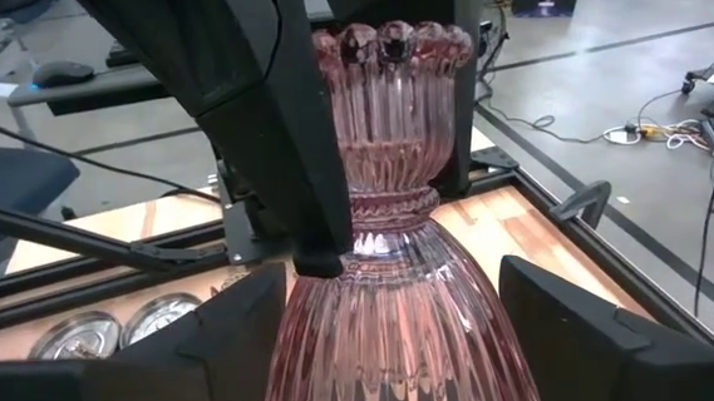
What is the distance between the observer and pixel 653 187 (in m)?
1.881

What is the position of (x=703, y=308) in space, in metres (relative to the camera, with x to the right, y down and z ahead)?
(1.169, 0.366, 1.364)

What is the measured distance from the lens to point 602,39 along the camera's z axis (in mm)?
3298

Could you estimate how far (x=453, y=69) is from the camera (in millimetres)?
88

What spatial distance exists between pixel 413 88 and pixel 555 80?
10.289 ft

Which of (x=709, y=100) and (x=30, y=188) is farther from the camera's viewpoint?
(x=709, y=100)

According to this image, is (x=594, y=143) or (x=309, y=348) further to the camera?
(x=594, y=143)

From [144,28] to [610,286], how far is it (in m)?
0.536

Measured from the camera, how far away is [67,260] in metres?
0.521

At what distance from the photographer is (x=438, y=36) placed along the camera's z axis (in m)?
0.084

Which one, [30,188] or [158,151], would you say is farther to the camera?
[158,151]

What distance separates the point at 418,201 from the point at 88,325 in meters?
0.402

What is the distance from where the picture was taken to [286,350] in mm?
75

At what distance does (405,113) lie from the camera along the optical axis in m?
0.082

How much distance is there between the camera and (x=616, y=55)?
10.019 feet

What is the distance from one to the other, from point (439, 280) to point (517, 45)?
369.9 centimetres

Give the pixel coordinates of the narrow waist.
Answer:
(388, 211)

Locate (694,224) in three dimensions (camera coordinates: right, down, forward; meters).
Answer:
(1.399, 0.102, 1.680)
